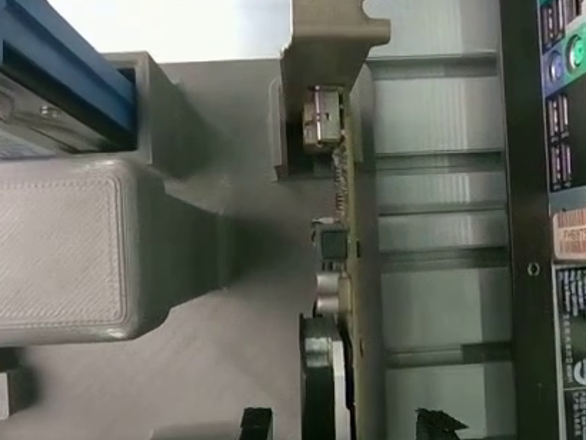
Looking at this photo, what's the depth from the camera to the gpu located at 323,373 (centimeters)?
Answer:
14.7
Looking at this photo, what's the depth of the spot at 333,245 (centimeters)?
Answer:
15.2
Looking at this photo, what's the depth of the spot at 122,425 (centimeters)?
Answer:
22.7
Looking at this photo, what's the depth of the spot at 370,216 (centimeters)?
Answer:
23.0
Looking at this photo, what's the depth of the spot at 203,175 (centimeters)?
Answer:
23.2
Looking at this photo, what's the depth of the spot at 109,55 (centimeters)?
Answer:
19.4
